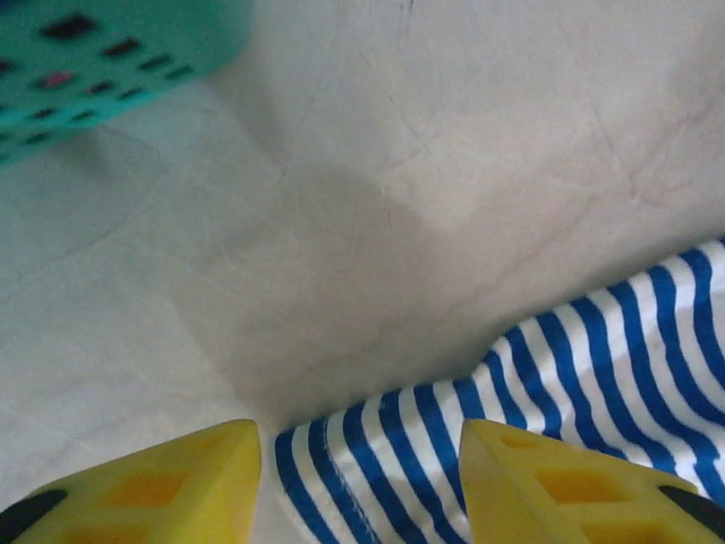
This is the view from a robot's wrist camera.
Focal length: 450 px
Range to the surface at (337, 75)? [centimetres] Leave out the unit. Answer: 10.7
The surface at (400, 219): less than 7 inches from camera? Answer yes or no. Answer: Yes
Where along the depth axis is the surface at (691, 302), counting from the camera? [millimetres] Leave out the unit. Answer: 112
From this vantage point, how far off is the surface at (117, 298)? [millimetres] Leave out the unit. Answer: 114
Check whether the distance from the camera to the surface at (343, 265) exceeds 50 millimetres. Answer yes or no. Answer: Yes
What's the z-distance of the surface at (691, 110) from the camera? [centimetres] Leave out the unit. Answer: 10.8
